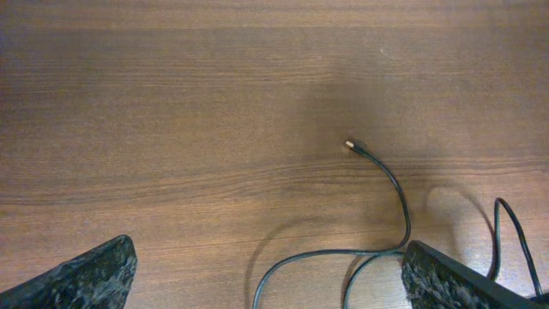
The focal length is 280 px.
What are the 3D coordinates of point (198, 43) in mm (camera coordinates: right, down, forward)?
(-123, -179, 444)

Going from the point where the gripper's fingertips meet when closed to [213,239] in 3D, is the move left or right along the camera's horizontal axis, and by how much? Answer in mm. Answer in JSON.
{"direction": "left", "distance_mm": 83}

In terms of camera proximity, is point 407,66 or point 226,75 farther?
point 407,66

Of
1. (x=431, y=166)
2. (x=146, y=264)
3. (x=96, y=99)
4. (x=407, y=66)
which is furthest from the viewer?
(x=407, y=66)

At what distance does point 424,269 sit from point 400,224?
356 millimetres

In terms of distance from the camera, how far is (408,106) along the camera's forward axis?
454 mm

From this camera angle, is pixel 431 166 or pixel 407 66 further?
pixel 407 66

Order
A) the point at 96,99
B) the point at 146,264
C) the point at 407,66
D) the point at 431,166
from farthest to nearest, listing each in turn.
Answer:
the point at 407,66
the point at 431,166
the point at 96,99
the point at 146,264

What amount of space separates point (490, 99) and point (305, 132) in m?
0.33

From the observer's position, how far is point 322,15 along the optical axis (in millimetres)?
481

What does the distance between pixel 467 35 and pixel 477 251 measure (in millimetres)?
376

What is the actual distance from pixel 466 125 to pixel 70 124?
0.61 meters

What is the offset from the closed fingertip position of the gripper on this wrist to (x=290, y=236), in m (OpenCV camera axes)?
(0.022, 0.079, 0.291)

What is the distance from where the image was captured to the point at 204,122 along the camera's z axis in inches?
16.26

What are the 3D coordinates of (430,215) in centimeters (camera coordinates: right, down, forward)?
(23.2, 9.0, 41.4)

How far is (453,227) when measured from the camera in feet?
1.35

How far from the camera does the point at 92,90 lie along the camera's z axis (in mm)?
408

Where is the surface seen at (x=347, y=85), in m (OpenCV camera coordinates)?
(0.118, -0.113, 0.453)

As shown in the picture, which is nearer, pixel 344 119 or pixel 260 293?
pixel 260 293

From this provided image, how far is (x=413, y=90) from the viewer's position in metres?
0.46

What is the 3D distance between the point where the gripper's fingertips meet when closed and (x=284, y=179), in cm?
30.9

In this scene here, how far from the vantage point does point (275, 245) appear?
38.1 centimetres

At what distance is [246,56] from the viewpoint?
447 mm

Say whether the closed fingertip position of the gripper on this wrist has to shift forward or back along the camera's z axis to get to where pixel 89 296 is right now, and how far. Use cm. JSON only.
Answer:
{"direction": "back", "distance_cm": 2.4}

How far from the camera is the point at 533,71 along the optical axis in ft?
1.64

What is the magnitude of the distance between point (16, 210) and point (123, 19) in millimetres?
315

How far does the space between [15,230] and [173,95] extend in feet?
0.87
